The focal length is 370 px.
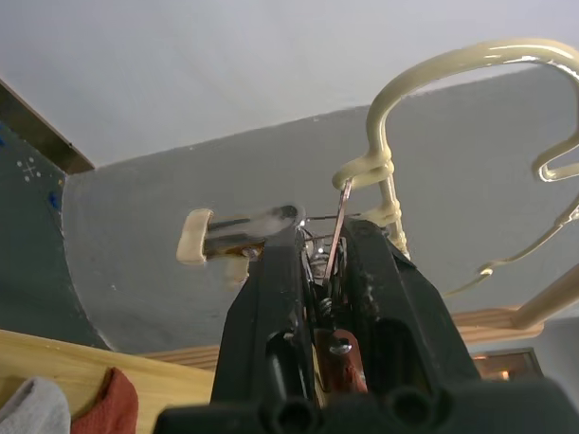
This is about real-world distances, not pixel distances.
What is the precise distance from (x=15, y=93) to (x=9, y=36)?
0.144 metres

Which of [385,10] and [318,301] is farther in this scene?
[385,10]

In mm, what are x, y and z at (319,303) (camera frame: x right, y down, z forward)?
(7, 20, 88)

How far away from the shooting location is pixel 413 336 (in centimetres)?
6.0

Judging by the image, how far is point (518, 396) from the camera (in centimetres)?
5.0

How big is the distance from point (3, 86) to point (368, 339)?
99.4 centimetres

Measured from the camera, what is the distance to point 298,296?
2.78 inches

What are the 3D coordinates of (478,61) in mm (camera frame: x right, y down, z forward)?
(43, -36, 84)

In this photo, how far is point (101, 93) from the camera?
2.702 ft

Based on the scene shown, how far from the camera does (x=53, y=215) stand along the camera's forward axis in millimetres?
961

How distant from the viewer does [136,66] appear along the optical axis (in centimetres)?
77.2

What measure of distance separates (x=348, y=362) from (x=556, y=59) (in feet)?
0.285

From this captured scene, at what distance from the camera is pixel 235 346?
0.065 meters

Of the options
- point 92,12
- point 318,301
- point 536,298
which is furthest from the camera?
point 92,12

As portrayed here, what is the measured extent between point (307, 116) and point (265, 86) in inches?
5.23

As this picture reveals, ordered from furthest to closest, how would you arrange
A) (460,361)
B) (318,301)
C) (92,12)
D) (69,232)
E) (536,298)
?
(69,232), (92,12), (536,298), (318,301), (460,361)

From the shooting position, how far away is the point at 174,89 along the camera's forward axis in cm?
82.8

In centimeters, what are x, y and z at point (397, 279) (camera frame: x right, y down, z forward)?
(2.0, 1.1, 7.0)

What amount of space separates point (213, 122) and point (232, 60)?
0.185 m

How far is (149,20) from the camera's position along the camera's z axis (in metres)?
0.686

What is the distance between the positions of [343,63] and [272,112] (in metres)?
0.201

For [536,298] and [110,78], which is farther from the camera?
[110,78]

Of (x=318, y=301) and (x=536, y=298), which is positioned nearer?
(x=318, y=301)
